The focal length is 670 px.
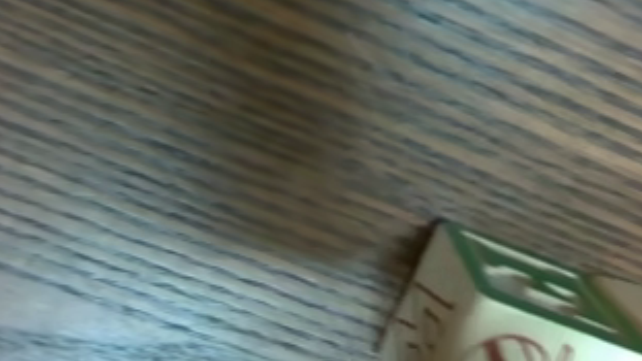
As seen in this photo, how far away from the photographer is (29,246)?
11.8cm

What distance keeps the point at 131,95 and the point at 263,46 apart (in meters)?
0.023

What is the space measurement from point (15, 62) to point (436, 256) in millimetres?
76

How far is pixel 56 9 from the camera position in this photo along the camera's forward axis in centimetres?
10.7

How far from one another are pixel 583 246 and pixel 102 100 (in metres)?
0.087

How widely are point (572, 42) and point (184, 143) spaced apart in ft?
0.220

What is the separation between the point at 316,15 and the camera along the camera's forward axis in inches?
4.23

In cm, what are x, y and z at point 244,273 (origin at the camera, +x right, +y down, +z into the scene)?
(-1.3, 1.6, 12.0)

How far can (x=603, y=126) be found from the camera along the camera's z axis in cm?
11.3

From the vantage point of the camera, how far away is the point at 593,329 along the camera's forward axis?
94mm

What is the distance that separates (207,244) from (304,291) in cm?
1.9

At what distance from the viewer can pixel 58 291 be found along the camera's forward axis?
0.396ft

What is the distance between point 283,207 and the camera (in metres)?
0.117

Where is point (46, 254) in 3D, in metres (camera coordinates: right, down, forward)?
(-0.048, 0.013, 0.119)

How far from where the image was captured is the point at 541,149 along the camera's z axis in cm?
11.4

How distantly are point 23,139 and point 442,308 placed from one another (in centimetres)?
7.4

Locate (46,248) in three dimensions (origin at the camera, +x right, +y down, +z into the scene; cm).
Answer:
(-4.8, 1.2, 11.8)

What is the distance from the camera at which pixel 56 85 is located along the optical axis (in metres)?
0.110
